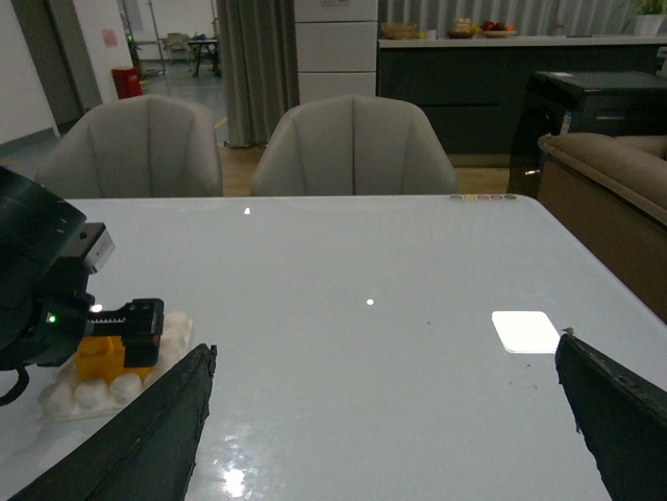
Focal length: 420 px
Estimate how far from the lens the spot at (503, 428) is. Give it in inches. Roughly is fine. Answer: 15 in.
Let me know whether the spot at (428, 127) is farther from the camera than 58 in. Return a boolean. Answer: False
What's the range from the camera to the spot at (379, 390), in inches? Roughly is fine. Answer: 17 in.
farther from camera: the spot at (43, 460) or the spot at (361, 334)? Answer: The spot at (361, 334).
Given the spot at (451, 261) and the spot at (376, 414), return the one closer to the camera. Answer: The spot at (376, 414).
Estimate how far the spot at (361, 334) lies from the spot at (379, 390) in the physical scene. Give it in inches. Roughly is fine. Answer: 4 in.
